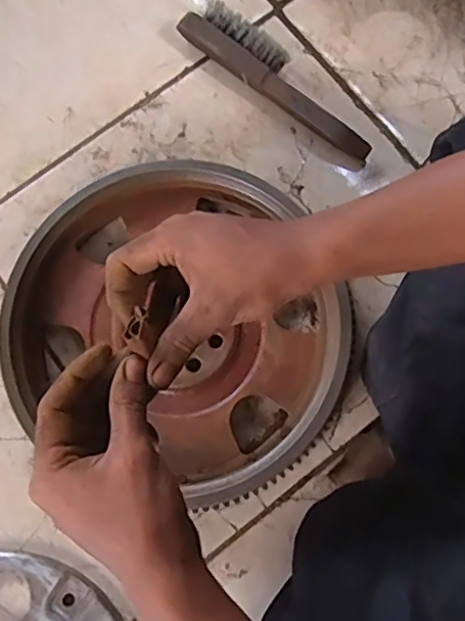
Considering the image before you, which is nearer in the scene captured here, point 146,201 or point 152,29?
point 146,201

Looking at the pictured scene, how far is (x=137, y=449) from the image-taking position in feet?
1.086

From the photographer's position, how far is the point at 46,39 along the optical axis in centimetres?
64.3

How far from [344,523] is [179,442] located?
170 mm

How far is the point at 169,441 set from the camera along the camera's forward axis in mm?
536

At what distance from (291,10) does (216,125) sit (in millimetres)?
158

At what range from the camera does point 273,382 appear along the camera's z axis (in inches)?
21.26

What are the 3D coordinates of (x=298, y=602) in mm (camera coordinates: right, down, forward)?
(45, 193, 394)

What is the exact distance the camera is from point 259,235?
0.358 m

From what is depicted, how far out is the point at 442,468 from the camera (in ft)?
1.466

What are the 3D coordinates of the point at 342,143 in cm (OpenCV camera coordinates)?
(11.3, -17.0, 58.7)

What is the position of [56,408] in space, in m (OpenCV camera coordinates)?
(-0.102, 0.057, 0.349)

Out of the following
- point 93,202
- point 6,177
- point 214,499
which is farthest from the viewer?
point 6,177

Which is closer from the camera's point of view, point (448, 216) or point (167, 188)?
point (448, 216)

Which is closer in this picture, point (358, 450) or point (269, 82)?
point (358, 450)

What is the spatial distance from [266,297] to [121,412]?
0.108 metres

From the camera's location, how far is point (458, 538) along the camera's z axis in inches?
16.26

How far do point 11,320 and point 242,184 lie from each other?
0.812 ft

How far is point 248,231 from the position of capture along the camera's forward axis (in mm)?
360

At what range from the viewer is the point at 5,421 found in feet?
1.880

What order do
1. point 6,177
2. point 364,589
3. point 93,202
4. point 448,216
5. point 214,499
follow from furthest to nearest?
point 6,177, point 93,202, point 214,499, point 364,589, point 448,216

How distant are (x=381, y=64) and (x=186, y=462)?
456mm

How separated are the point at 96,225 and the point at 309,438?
0.286m
